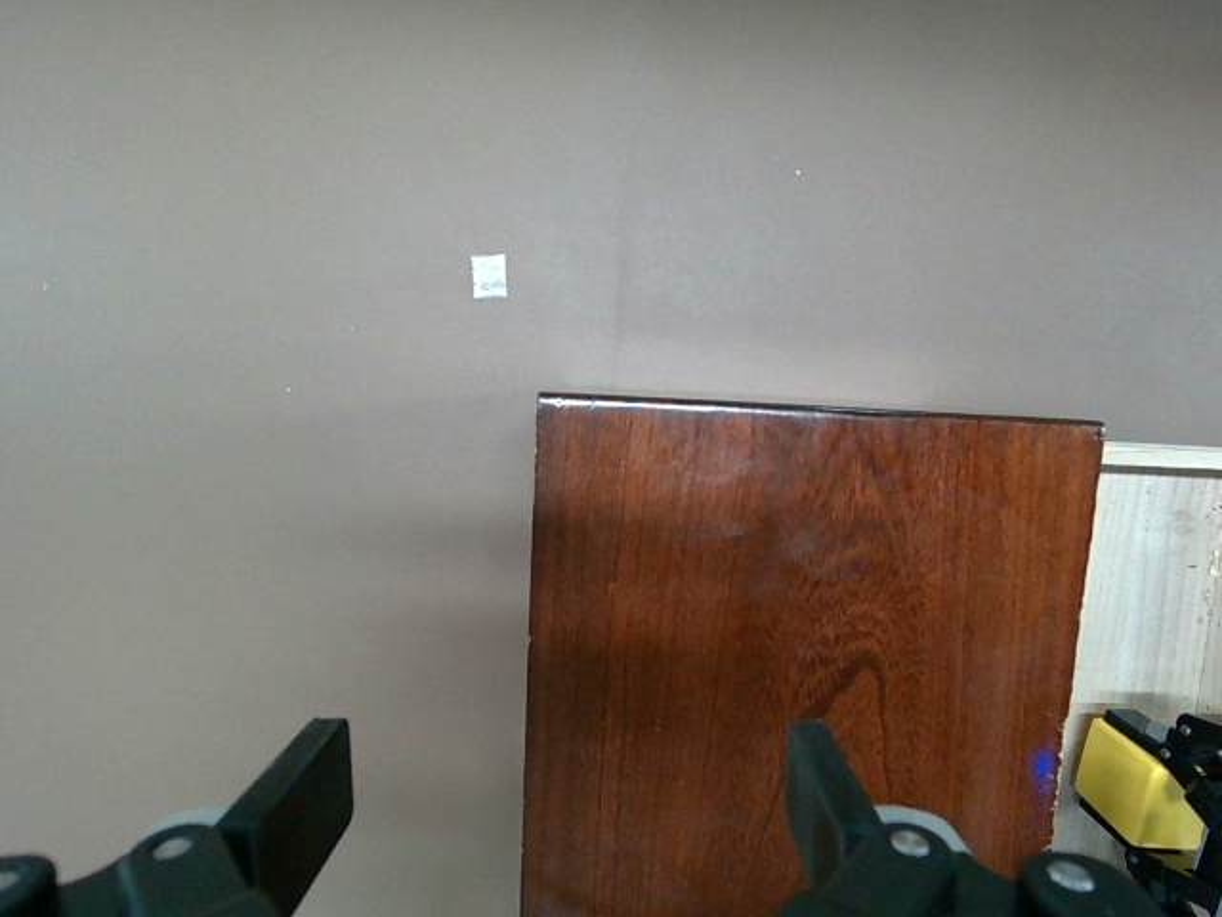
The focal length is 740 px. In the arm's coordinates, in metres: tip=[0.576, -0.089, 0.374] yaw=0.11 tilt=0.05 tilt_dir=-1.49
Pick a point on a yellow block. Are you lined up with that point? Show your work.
Yellow block: at (1127, 784)
Going straight down, the gripper lands at: (595, 550)
Offset right in the picture ≈ 0.289 m
Offset up in the picture ≈ -0.152 m
Picture right, in the arm's axes = (cos(yaw), sin(yaw)) = (cos(0.11), sin(0.11)) = (0.994, 0.110)
Picture up, in the arm's axes = (-sin(yaw), cos(yaw)) = (-0.110, 0.994)
Move = offset right × picture right + offset up × picture up = 0.289 × (0.994, 0.110) + (-0.152) × (-0.110, 0.994) = (0.304, -0.119) m
Target = tip + move = (0.576, -0.089) + (0.304, -0.119) = (0.880, -0.208) m
Distance to move = √(0.304² + (-0.119)²) = 0.326 m
Lined up (within 0.02 m)? 0.326 ≥ 0.02, so no
